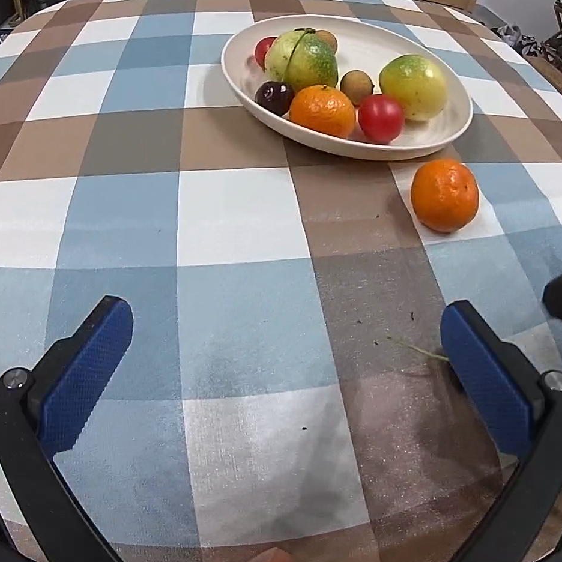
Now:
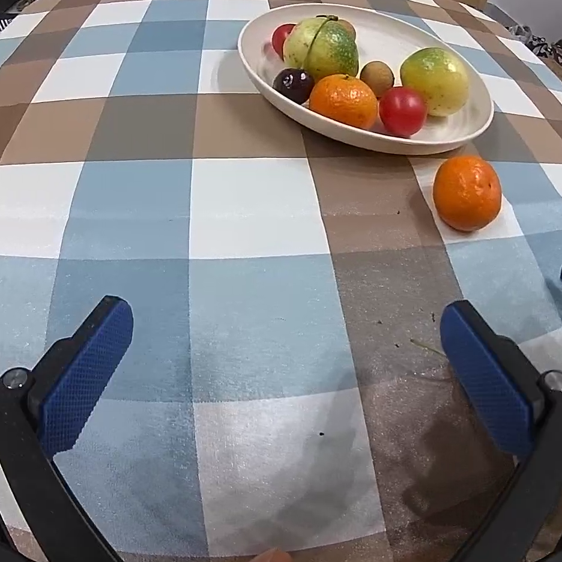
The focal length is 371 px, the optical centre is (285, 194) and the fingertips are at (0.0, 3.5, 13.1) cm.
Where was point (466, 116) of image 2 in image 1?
[447, 119]
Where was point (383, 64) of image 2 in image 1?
[362, 73]
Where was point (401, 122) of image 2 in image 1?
[379, 129]
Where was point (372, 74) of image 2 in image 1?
[351, 83]
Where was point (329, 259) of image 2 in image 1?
[310, 262]
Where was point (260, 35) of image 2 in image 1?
[243, 48]
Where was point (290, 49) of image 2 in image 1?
[271, 62]
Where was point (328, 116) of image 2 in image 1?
[307, 127]
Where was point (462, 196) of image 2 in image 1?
[438, 198]
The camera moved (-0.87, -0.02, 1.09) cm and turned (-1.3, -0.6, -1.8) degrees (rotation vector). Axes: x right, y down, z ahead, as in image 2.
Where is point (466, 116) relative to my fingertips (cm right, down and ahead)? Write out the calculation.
Same point in image 1: (447, 119)
Lens distortion: too large to triangulate
Estimated depth ≈ 29.2 cm
Right of the camera ≈ 16.0 cm
Down from the camera ≈ -6.8 cm
Offset = (right, down, depth) - fingertips = (16.0, -6.8, 29.2) - (0.0, 3.5, 13.1) = (16.0, -10.3, 16.1) cm
Between the fingers? no
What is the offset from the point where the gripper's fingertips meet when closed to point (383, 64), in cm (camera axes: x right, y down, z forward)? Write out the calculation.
Same point in image 1: (362, 73)
Lens distortion: too large to triangulate
Estimated depth ≈ 28.3 cm
Right of the camera ≈ 8.1 cm
Down from the camera ≈ -10.6 cm
Offset = (right, down, depth) - fingertips = (8.1, -10.6, 28.3) - (0.0, 3.5, 13.1) = (8.1, -14.1, 15.2) cm
Between the fingers? no
